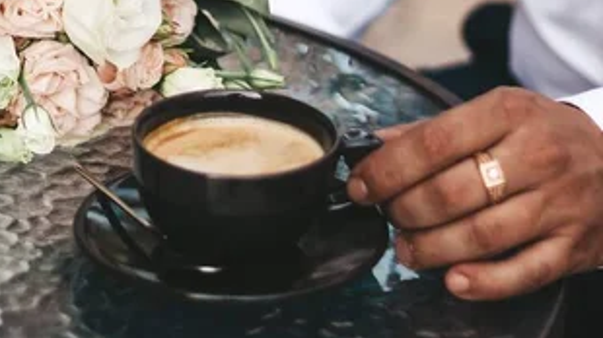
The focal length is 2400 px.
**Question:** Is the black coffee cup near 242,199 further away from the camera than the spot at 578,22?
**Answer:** No

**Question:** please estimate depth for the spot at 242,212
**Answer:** Approximately 1.16 m

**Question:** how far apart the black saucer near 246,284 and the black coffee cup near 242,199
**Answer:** Approximately 0.05 m

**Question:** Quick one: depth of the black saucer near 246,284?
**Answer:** Approximately 1.18 m

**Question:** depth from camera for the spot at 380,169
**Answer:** Approximately 1.23 m

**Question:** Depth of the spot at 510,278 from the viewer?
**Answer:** Approximately 1.22 m

